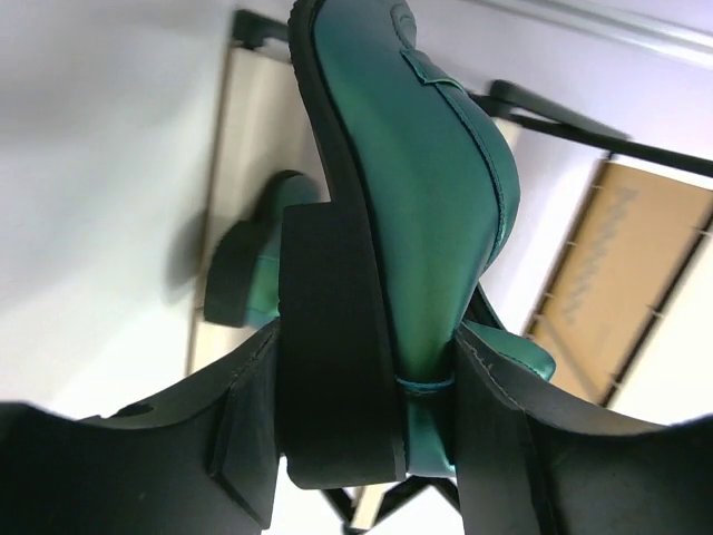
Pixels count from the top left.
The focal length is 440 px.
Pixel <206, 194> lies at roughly thirty-six centimetres from the camera.
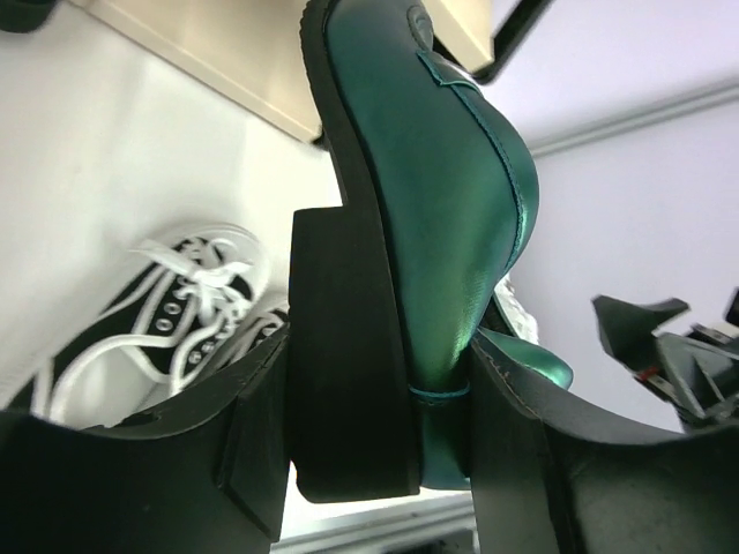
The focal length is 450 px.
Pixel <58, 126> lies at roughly thirty-three centimetres from the camera.
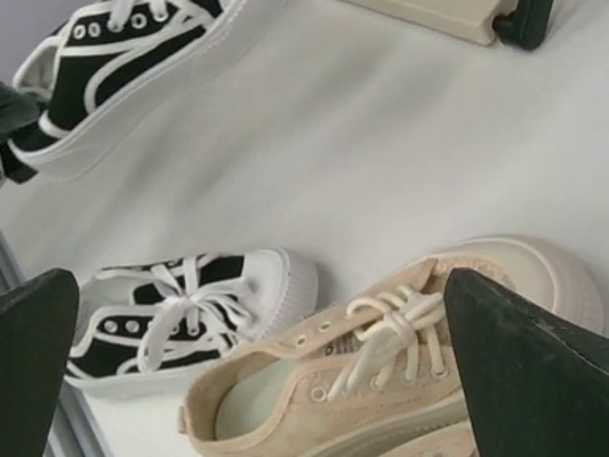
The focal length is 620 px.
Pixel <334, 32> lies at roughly fifty-nine centimetres from the camera.
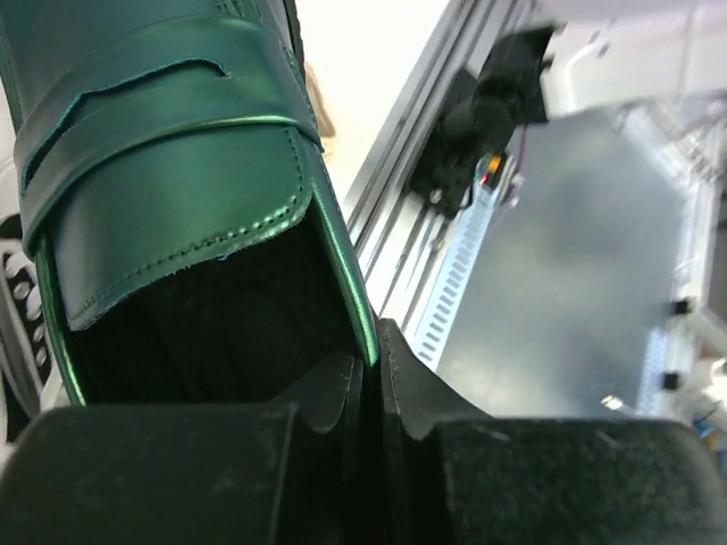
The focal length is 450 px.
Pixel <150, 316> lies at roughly fourteen centimetres from the camera.
